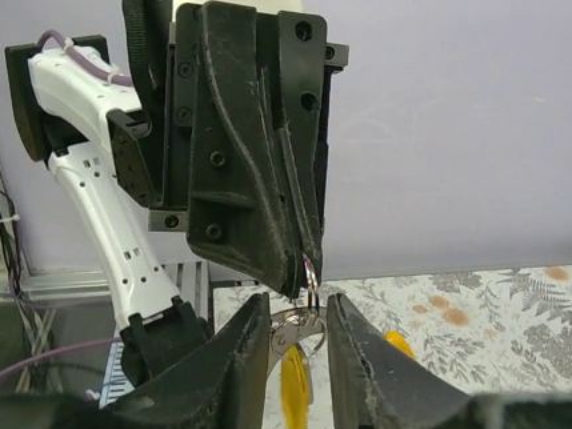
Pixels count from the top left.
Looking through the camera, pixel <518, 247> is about 94.4 centimeters away.
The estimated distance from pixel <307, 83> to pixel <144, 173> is 15.9 centimeters.
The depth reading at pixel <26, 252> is 82.3 centimeters.
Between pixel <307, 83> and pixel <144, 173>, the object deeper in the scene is pixel <144, 173>.
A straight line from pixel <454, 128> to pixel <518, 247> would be 28.5 centimeters long.
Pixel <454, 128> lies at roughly 81.5 centimeters from the camera.
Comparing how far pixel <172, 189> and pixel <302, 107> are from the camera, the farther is pixel <172, 189>.
